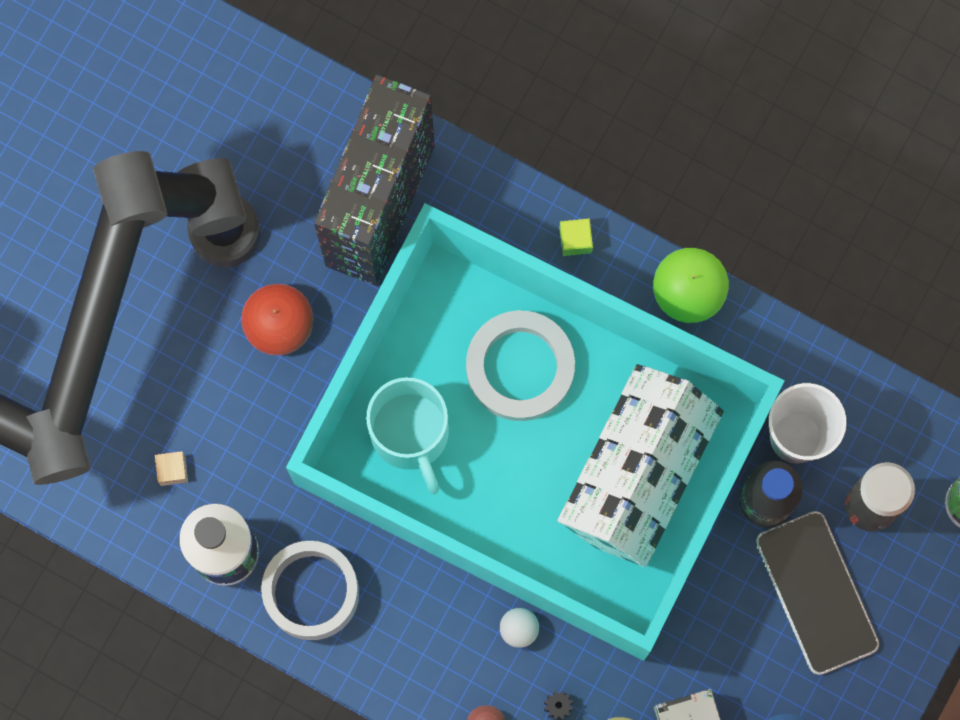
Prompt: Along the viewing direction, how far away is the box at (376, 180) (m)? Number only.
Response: 2.77

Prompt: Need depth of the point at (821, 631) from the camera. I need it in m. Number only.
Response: 2.88

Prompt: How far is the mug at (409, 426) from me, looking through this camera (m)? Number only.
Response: 2.92

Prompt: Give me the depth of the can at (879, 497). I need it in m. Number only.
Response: 2.78

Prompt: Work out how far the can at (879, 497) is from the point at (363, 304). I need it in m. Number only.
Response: 0.57

